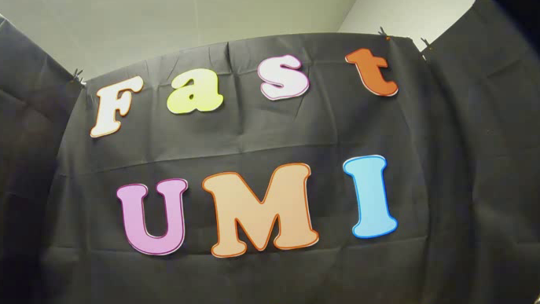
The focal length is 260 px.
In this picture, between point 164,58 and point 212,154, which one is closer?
point 212,154

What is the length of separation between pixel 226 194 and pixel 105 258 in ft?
1.762

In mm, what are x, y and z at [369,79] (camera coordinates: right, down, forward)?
(408, -335, 909)

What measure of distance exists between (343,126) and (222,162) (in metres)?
0.432

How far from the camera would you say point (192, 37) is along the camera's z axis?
2282 millimetres

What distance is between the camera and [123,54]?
2246 mm

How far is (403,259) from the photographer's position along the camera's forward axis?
0.647 metres

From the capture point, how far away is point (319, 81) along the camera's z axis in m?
0.909

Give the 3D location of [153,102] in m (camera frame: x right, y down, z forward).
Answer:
(-0.463, -0.251, 0.938)

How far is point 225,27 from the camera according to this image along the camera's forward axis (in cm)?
222.7

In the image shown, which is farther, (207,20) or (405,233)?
(207,20)

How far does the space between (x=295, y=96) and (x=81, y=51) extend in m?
2.584

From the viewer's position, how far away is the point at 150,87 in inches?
38.46

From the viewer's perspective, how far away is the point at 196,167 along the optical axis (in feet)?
2.616

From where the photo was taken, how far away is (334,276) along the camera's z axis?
658 mm

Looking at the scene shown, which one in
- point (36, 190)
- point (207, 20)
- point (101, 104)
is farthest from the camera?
point (207, 20)

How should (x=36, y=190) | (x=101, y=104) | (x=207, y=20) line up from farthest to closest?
1. (x=207, y=20)
2. (x=101, y=104)
3. (x=36, y=190)

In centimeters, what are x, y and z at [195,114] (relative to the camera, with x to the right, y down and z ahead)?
(-26.9, -16.5, 89.0)

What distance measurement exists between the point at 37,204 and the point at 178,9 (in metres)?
2.187

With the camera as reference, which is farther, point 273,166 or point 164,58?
point 164,58

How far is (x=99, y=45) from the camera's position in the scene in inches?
78.82

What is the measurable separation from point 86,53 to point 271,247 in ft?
9.463

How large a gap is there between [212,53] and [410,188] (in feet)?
3.191
